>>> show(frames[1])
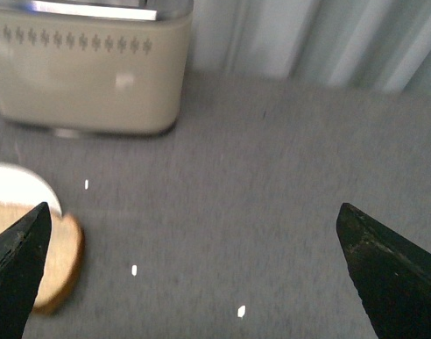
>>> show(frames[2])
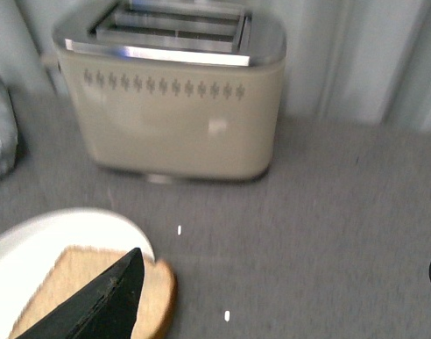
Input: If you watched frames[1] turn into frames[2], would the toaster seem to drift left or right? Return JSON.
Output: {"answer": "right"}
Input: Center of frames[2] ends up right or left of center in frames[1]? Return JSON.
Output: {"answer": "left"}
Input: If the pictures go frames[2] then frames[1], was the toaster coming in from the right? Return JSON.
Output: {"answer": "yes"}
